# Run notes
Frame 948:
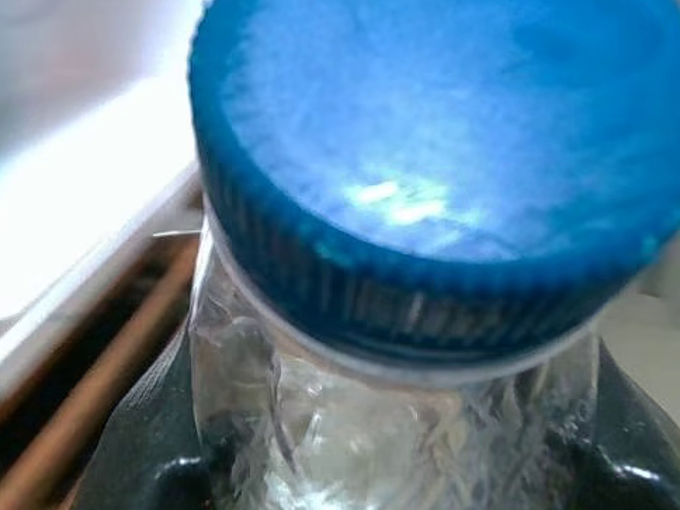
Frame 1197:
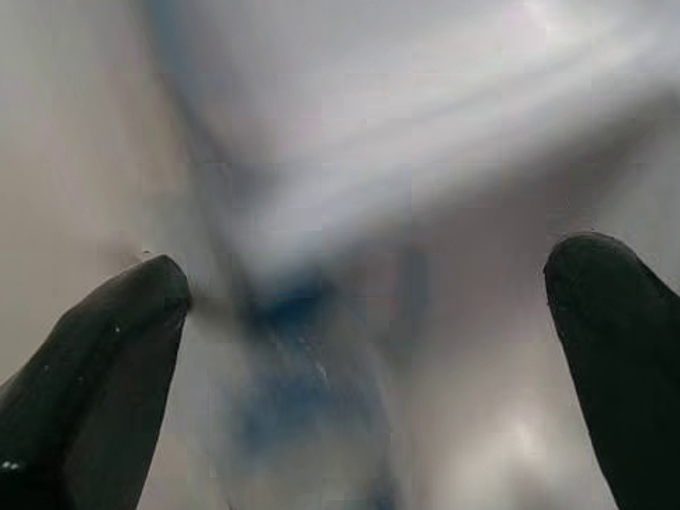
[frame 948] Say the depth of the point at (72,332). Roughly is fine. 33 cm.
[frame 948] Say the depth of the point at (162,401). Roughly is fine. 6 cm.
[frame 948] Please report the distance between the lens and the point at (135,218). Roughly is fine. 38 cm.
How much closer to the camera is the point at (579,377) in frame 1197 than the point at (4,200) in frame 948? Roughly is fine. 29 cm.
